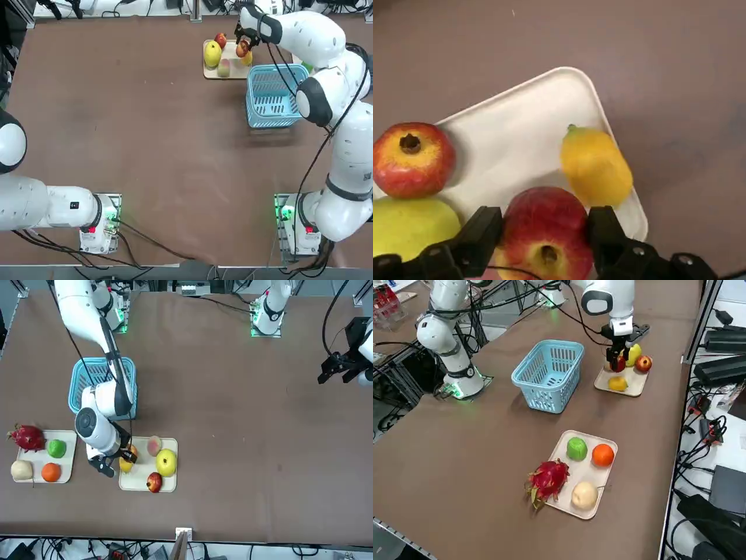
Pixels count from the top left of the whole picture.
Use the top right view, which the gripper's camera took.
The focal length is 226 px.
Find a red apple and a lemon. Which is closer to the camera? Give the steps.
Red apple: pixel (542, 230), depth ≈ 12.3 cm
Lemon: pixel (596, 165), depth ≈ 19.6 cm
Depths: 12.3 < 19.6
Closer to the camera: red apple
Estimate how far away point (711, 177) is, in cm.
24.9
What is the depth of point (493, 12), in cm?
24.9
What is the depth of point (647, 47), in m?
0.241
